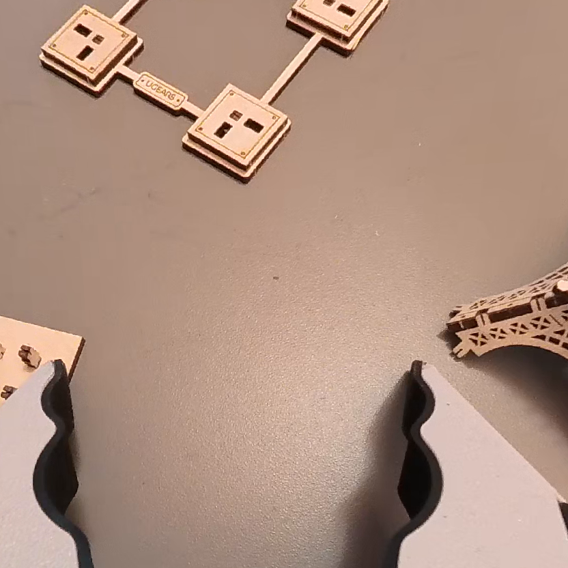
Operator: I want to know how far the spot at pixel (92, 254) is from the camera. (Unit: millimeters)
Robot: Approximately 166 millimeters
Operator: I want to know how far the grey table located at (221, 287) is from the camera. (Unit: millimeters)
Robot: Approximately 164 millimeters
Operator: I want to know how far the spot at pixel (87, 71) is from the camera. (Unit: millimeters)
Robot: Approximately 191 millimeters
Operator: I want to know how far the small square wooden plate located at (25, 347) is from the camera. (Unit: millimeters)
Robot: Approximately 148 millimeters
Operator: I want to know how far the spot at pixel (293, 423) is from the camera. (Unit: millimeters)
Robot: Approximately 145 millimeters
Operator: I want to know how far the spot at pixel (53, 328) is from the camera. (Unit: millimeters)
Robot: Approximately 154 millimeters
